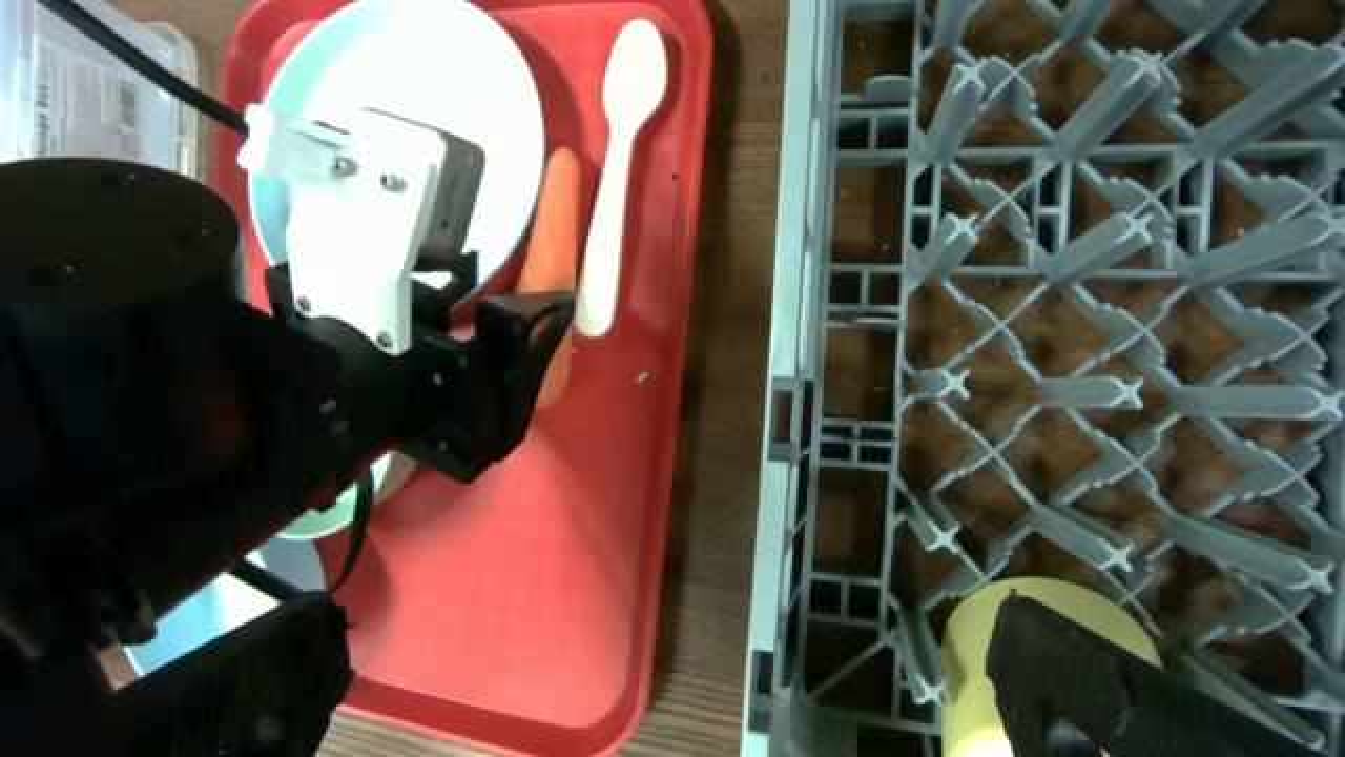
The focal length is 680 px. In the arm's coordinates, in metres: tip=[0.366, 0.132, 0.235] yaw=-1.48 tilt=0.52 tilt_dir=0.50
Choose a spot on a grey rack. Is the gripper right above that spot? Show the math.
Grey rack: at (862, 703)
Going straight down, the gripper lands at: (760, 496)
Gap right in the picture ≈ 0.038 m
Gap up in the picture ≈ -0.104 m
Picture right, in the arm's axes = (cos(yaw), sin(yaw)) = (cos(-1.48), sin(-1.48)) = (0.091, -0.996)
Picture up, in the arm's axes = (-sin(yaw), cos(yaw)) = (0.996, 0.091)
Move = gap right · picture right + gap up · picture up = 0.038 · (0.091, -0.996) + (-0.104) · (0.996, 0.091) = (-0.100, -0.047) m
Goal = tip + move = (0.366, 0.132) + (-0.100, -0.047) = (0.266, 0.085) m
Length of the move = √((-0.100)² + (-0.047)²) = 0.110 m
Lined up (within 0.02 m)? 0.110 ≥ 0.02, so no
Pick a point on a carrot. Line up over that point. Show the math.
Carrot: at (549, 274)
Going straight down, the gripper lands at: (760, 496)
Gap right in the picture ≈ -0.111 m
Gap up in the picture ≈ 0.095 m
Picture right, in the arm's axes = (cos(yaw), sin(yaw)) = (cos(-1.48), sin(-1.48)) = (0.091, -0.996)
Picture up, in the arm's axes = (-sin(yaw), cos(yaw)) = (0.996, 0.091)
Move = gap right · picture right + gap up · picture up = -0.111 · (0.091, -0.996) + 0.095 · (0.996, 0.091) = (0.085, 0.119) m
Goal = tip + move = (0.366, 0.132) + (0.085, 0.119) = (0.451, 0.251) m
Length of the move = √(0.085² + 0.119²) = 0.146 m
Lined up before the move (within 0.02 m)? 0.146 ≥ 0.02, so no
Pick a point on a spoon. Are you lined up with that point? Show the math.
Spoon: at (637, 64)
Going straight down, the gripper lands at: (760, 496)
Gap right in the picture ≈ -0.068 m
Gap up in the picture ≈ 0.202 m
Picture right, in the arm's axes = (cos(yaw), sin(yaw)) = (cos(-1.48), sin(-1.48)) = (0.091, -0.996)
Picture up, in the arm's axes = (-sin(yaw), cos(yaw)) = (0.996, 0.091)
Move = gap right · picture right + gap up · picture up = -0.068 · (0.091, -0.996) + 0.202 · (0.996, 0.091) = (0.195, 0.086) m
Goal = tip + move = (0.366, 0.132) + (0.195, 0.086) = (0.561, 0.218) m
Length of the move = √(0.195² + 0.086²) = 0.213 m
Lined up (within 0.02 m)? 0.213 ≥ 0.02, so no
